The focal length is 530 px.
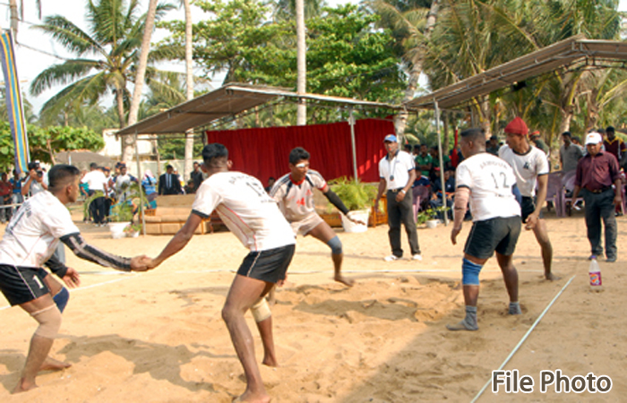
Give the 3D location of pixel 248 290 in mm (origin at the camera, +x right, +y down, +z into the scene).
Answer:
(-443, 608, 3650)

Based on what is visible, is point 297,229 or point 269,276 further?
point 297,229

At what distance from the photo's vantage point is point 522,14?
21141 millimetres

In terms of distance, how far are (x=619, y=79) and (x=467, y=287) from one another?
2726 cm

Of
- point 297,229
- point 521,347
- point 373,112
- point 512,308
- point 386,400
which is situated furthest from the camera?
point 373,112

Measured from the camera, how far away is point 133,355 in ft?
15.1

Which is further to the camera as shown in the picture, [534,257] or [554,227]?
[554,227]

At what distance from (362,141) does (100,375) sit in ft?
40.5

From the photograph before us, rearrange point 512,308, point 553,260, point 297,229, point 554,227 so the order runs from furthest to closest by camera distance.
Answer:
point 554,227 → point 553,260 → point 297,229 → point 512,308

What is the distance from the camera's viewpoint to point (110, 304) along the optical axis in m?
6.46

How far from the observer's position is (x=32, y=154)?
2969 cm

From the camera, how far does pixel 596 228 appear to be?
24.6 ft

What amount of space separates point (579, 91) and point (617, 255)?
1671cm

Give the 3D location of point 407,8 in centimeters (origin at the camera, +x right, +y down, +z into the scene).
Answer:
(540, -1104, 3058)

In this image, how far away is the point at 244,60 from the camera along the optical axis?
27.5 meters

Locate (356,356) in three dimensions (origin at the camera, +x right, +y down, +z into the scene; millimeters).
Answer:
(351, 1256, 4320)

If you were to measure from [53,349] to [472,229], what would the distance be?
3.93 meters

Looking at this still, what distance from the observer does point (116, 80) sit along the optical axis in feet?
86.0

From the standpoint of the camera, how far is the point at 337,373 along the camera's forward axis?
157 inches

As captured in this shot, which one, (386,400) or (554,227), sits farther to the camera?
(554,227)

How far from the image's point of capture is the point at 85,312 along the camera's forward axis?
6109 mm

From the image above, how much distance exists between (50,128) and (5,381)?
91.1ft

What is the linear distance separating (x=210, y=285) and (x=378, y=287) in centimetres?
238
